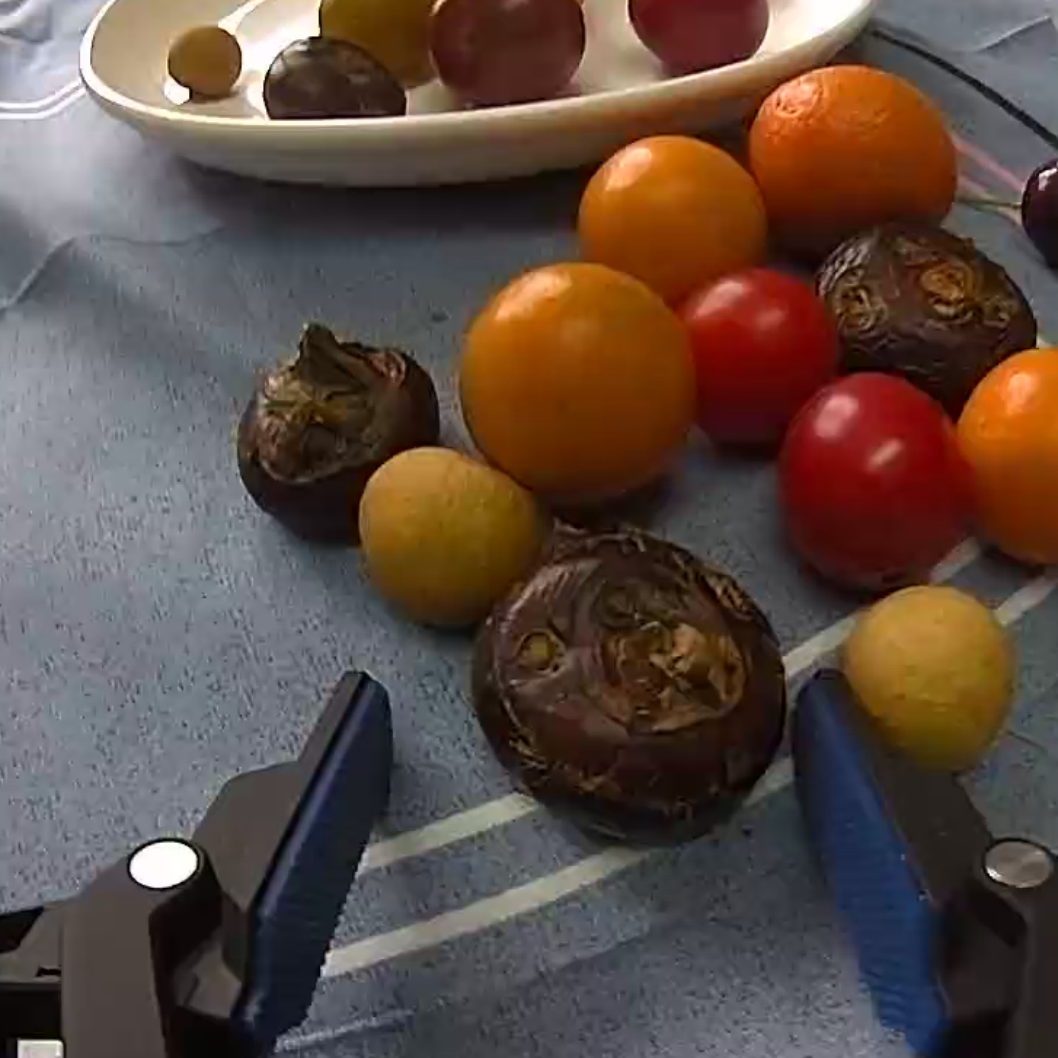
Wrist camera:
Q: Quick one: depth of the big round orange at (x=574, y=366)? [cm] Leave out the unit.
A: 12.8
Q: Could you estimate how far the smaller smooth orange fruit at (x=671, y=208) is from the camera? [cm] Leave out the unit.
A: 15.9
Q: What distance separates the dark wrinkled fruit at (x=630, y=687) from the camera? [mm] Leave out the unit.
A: 106
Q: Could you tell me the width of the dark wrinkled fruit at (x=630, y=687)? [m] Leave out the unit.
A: 0.040
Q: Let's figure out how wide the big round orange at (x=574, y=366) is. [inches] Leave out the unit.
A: 1.4
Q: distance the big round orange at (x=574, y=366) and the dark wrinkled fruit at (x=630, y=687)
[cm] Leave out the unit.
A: 4.7
